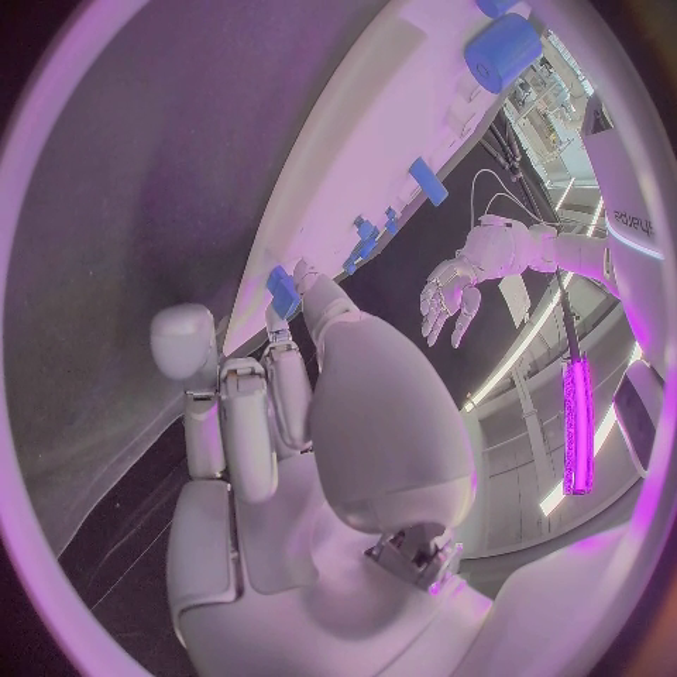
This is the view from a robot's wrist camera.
Operator: From the camera, how far is point (264, 265)?
Robot: Point (264, 265) sits about 4.3 inches away.
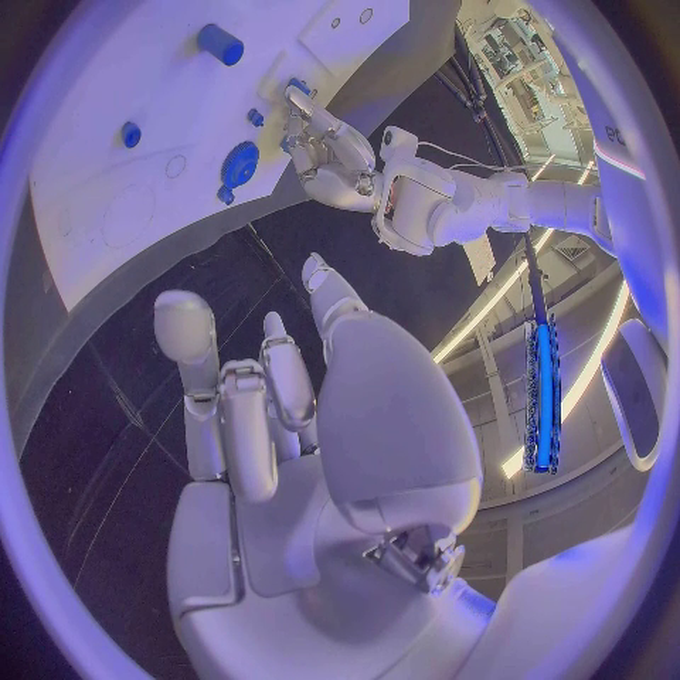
Operator: From the camera, how far is point (278, 145)?
Robot: Point (278, 145) sits about 9.7 inches away.
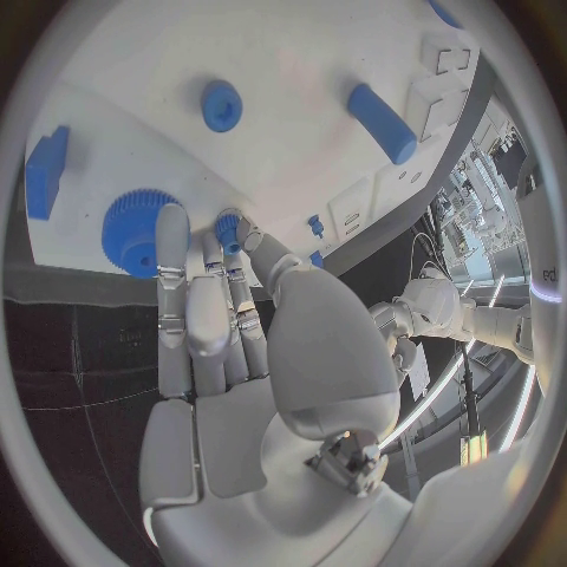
Operator: From the camera, how far is point (266, 200)?
Robot: Point (266, 200) sits about 5.2 inches away.
